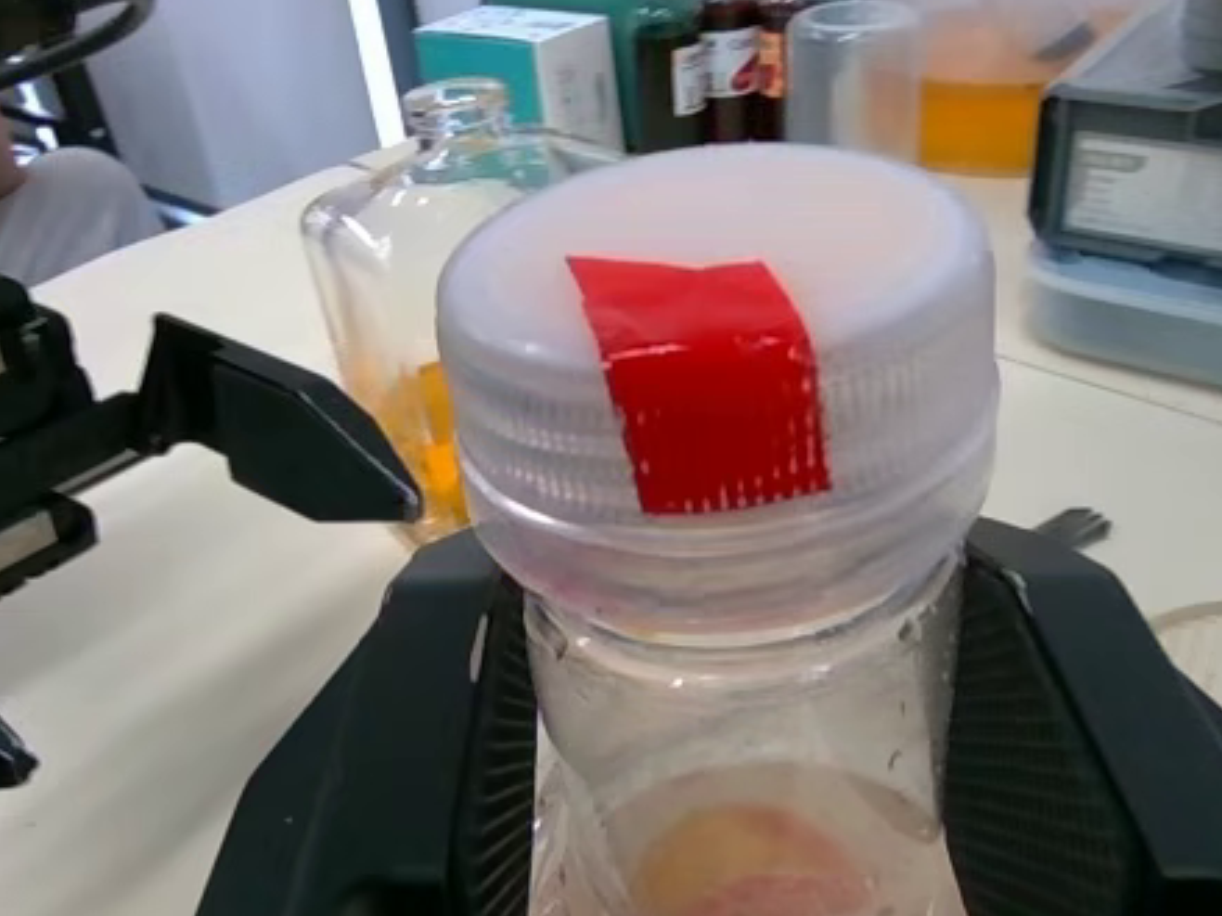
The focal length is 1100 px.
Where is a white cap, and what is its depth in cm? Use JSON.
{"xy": [878, 257], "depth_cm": 6.7}
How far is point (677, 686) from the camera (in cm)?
7.4
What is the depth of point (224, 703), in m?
0.315
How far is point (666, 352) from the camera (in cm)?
6.0
